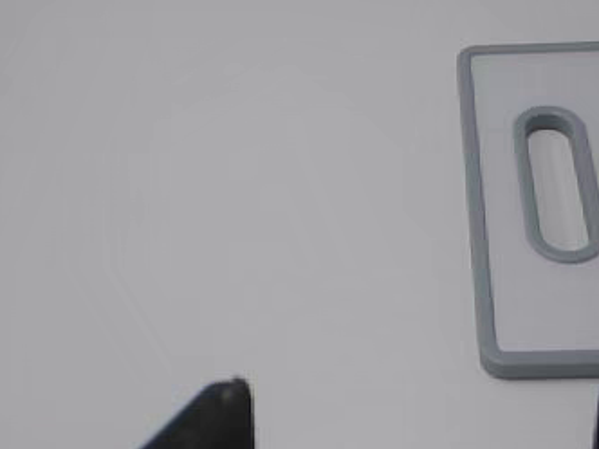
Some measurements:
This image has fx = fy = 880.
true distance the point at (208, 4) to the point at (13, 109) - 14.3 cm.
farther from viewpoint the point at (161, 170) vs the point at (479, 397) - The point at (161, 170).
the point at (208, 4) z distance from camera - 60.5 cm.
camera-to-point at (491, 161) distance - 47.2 cm.
